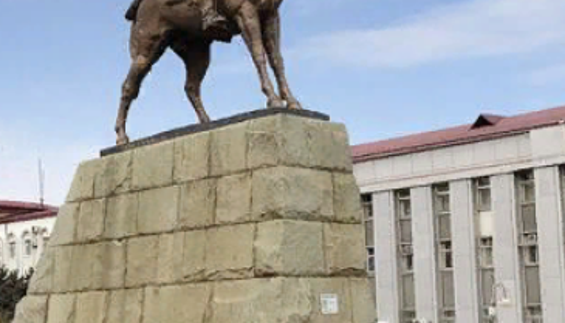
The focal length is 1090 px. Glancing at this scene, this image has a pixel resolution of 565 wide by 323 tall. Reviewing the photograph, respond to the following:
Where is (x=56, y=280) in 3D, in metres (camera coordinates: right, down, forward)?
(-3.64, 1.92, 17.48)

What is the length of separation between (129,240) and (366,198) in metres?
35.8

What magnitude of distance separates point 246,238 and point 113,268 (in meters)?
2.94

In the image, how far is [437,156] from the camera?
158 ft

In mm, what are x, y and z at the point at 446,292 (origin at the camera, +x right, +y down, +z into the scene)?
(7264, 5827, 47961)

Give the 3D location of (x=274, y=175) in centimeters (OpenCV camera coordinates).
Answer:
(-10, 19, 1454)

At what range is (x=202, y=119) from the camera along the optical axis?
56.2 ft

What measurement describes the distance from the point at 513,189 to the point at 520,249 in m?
2.54

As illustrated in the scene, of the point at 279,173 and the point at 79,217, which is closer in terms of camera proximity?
the point at 279,173

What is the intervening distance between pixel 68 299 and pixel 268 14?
18.0 feet

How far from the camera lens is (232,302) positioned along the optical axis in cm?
1439

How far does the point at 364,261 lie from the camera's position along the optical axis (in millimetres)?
15176

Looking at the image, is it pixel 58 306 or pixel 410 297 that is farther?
pixel 410 297

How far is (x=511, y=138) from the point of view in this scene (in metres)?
45.8

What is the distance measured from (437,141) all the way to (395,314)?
8.17 metres

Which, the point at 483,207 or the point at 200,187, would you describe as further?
the point at 483,207

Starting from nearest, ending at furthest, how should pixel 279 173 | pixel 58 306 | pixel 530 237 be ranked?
pixel 279 173 → pixel 58 306 → pixel 530 237

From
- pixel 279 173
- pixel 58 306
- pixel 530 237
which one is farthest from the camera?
pixel 530 237

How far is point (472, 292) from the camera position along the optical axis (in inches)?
1828

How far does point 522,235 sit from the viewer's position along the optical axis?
45357mm

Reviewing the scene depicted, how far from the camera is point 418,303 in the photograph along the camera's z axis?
4859 centimetres

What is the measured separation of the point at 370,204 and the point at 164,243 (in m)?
36.1

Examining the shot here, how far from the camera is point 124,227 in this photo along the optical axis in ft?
54.8
